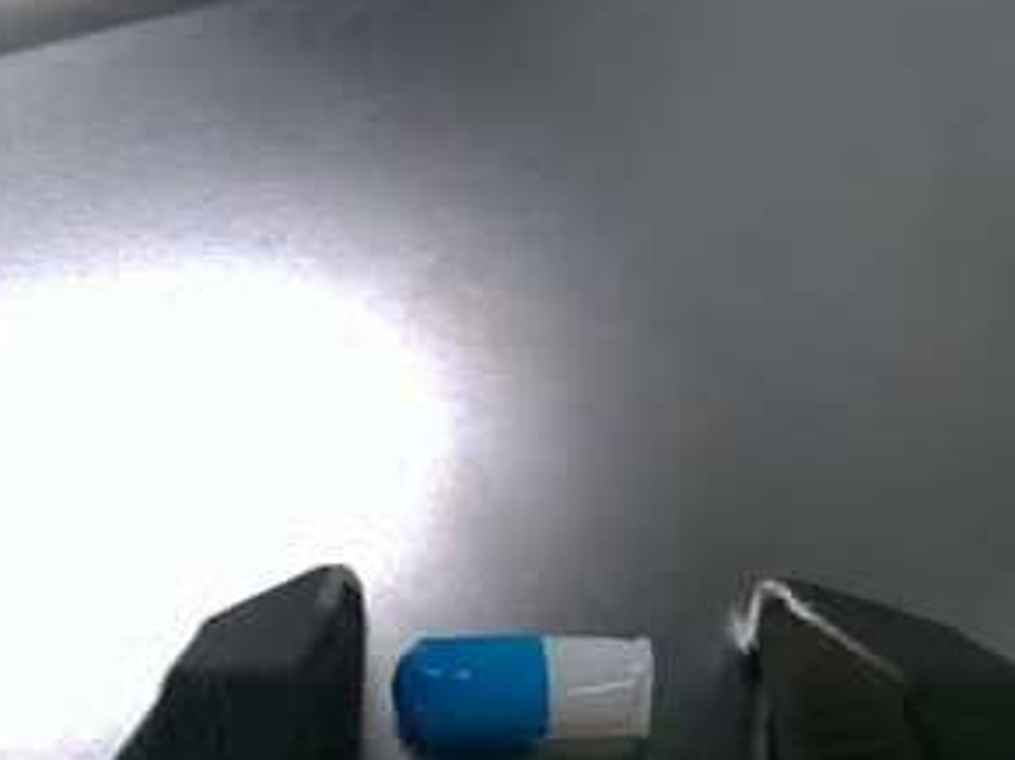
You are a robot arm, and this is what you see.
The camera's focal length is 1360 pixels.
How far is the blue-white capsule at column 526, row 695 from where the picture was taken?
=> I'd estimate 9.8 cm.
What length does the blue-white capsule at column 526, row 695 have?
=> 1.9 cm end to end.
